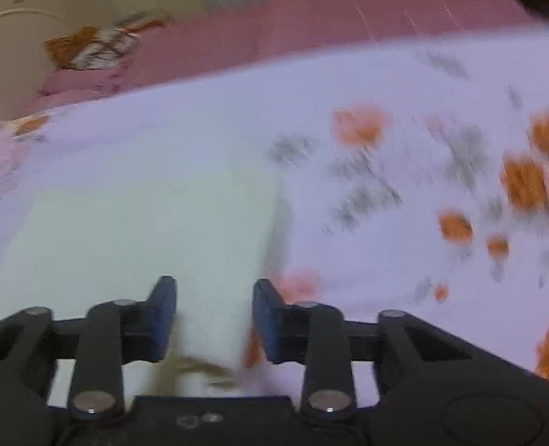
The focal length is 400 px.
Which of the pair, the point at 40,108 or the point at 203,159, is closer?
the point at 203,159

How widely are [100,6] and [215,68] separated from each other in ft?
4.304

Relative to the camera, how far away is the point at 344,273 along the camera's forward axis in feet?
0.749

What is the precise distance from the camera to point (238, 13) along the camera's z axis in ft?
5.456

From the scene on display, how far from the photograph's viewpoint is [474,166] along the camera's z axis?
26.6 centimetres

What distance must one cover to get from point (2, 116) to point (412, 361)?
1.586 meters

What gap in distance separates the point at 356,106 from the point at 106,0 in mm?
2355

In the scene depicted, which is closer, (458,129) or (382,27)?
(458,129)

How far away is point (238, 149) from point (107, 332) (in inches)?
11.20

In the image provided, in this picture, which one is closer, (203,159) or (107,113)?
(203,159)

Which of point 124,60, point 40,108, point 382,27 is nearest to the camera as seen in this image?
point 382,27

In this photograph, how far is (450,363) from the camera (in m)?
0.069

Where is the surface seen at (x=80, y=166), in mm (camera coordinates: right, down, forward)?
(-202, -58, 381)

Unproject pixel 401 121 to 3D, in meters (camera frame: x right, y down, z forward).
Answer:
(0.111, -0.085, 0.325)

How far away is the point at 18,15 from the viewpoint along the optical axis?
1260 millimetres

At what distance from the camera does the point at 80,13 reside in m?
1.699

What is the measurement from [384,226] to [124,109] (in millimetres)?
348

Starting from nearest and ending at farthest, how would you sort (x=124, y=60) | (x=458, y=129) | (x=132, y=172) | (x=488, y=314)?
(x=488, y=314)
(x=458, y=129)
(x=132, y=172)
(x=124, y=60)

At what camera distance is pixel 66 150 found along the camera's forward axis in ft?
1.342

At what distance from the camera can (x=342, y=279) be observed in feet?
0.742

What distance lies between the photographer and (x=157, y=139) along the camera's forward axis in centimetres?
38.8

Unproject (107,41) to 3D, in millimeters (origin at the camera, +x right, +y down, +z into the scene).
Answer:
(-752, -839, 1590)

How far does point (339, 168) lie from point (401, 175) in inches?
1.91
